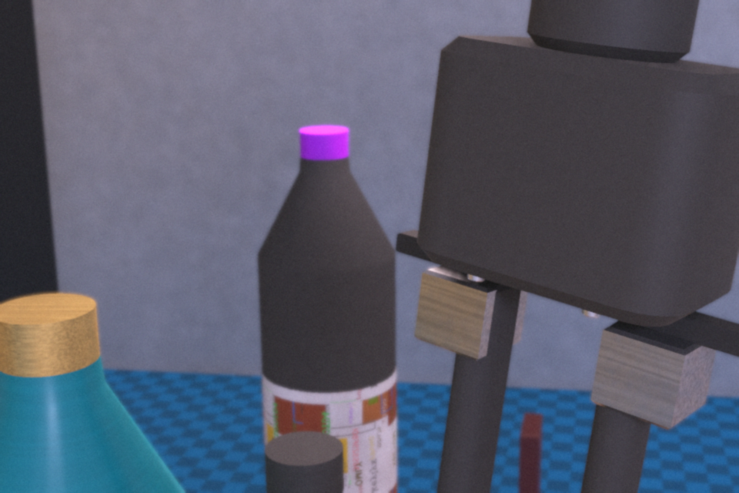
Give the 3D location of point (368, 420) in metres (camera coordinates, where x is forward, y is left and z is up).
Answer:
(0.664, 0.001, -0.109)

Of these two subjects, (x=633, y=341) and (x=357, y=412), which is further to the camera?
(x=357, y=412)

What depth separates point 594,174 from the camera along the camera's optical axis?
25.0cm

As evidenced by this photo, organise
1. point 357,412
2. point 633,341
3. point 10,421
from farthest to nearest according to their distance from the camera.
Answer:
point 357,412
point 10,421
point 633,341

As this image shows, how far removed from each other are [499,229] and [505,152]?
2.0cm

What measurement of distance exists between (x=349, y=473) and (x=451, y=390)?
376 mm

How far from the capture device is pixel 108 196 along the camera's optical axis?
3.35 meters

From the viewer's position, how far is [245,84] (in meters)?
3.19

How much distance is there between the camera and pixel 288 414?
26.08 inches

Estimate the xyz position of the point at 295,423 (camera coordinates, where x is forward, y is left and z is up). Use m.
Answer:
(0.661, 0.046, -0.110)

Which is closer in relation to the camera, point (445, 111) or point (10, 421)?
point (445, 111)

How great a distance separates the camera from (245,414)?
10.262ft

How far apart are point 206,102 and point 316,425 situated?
104.90 inches

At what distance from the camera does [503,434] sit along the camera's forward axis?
297.4 cm

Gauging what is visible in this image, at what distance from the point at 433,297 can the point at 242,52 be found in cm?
295.3

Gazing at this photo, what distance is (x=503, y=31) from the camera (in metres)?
3.04

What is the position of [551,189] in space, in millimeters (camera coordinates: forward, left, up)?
(257, -44, 14)

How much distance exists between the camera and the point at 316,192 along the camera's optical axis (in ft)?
2.11

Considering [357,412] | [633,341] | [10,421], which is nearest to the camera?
[633,341]

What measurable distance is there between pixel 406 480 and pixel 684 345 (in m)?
2.52

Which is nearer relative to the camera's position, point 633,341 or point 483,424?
point 633,341

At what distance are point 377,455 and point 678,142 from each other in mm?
469

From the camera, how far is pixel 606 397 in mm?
272
